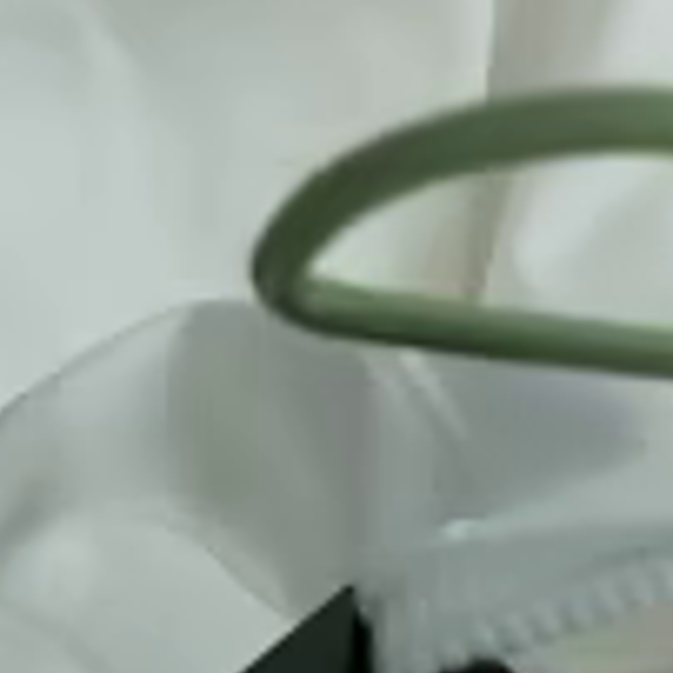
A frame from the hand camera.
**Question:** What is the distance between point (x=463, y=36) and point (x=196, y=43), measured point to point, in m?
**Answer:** Around 0.072m.

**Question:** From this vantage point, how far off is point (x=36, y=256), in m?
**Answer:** Its depth is about 0.321m.

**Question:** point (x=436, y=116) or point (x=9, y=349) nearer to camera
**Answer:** Point (x=9, y=349) is the nearer one.

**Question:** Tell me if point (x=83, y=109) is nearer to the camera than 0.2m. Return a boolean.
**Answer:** false

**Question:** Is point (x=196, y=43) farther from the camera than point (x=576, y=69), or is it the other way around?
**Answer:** Probably point (x=576, y=69).

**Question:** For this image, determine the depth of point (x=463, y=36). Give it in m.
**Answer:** The camera is 0.375m from point (x=463, y=36).

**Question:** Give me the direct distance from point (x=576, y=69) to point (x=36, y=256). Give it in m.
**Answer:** approx 0.149m

